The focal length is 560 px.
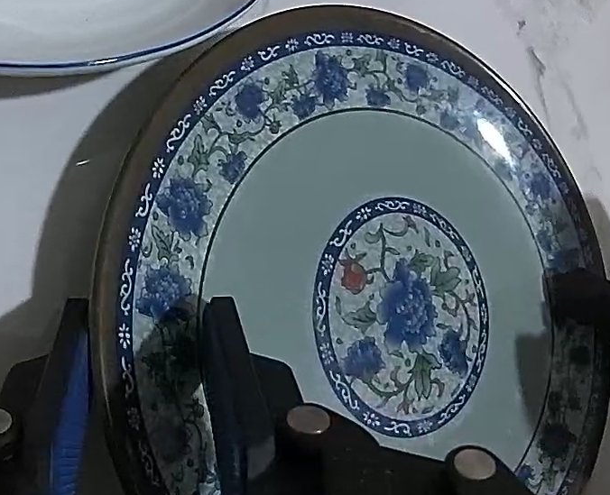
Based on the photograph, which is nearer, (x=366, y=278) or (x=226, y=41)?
(x=226, y=41)

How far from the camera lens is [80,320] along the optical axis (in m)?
0.104

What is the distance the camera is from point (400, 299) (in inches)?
6.60

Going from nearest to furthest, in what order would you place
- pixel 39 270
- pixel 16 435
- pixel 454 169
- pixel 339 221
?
1. pixel 16 435
2. pixel 39 270
3. pixel 339 221
4. pixel 454 169

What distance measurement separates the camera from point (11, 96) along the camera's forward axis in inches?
4.93

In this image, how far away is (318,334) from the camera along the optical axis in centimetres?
15.0

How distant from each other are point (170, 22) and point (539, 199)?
0.499ft

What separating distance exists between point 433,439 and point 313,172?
0.294 ft

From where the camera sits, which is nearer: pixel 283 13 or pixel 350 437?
pixel 350 437

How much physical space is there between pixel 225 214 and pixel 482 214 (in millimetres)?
102

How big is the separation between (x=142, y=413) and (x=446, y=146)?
5.35 inches

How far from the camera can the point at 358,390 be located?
0.502 feet

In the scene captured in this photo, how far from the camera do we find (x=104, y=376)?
0.341ft

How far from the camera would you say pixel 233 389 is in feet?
0.301

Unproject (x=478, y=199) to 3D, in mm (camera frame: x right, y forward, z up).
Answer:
(64, 195, 15)

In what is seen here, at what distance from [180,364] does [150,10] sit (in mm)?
100

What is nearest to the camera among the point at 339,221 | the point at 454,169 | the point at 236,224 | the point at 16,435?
the point at 16,435

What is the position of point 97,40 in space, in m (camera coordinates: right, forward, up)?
(-0.054, 0.133, 0.055)

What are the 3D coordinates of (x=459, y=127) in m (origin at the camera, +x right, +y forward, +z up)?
(0.058, 0.194, 0.041)

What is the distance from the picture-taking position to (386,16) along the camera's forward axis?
0.175 meters

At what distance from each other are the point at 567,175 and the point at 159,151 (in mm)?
166

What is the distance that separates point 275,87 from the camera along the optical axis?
0.151 m

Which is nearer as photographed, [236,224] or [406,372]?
[236,224]
